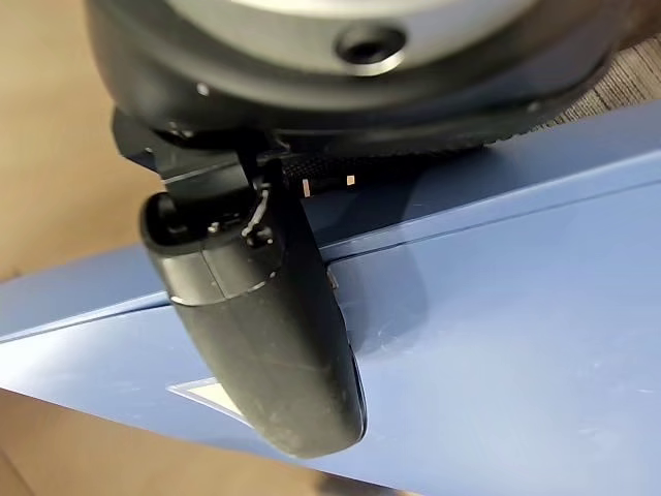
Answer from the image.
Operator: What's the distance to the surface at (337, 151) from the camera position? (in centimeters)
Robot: approximately 6.3 cm
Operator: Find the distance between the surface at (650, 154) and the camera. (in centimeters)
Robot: approximately 7.4 cm
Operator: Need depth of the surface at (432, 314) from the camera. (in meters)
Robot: approximately 0.098 m
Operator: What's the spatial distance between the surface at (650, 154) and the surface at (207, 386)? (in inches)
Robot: approximately 6.0 in
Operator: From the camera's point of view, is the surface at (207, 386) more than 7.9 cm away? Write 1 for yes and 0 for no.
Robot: 1
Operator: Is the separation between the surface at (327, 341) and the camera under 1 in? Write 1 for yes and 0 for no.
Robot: 0
